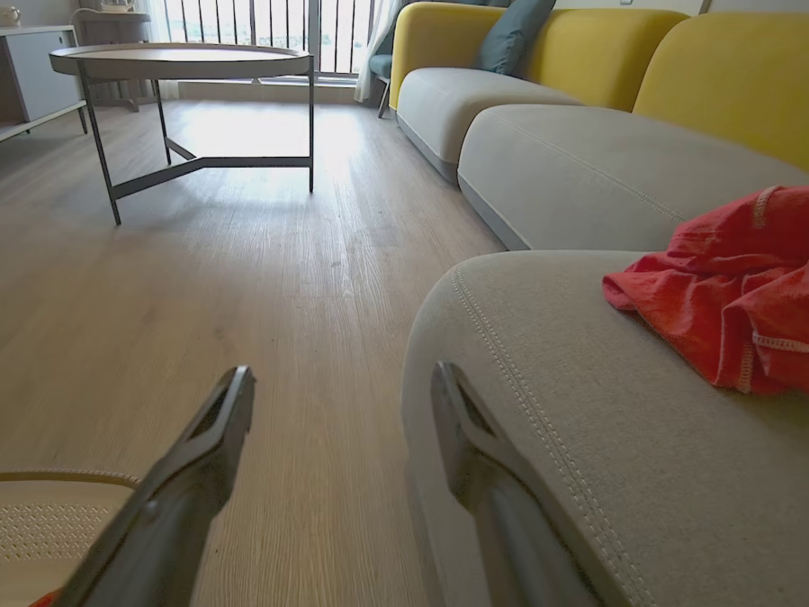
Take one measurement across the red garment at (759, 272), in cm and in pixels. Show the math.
True size ≈ 13.0 cm
Edge pixels: (759, 194), (759, 394)
Size in the image = 394 - 194 = 200 px
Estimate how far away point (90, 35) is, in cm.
261.0
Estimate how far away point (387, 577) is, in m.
0.53
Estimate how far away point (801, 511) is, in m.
0.21
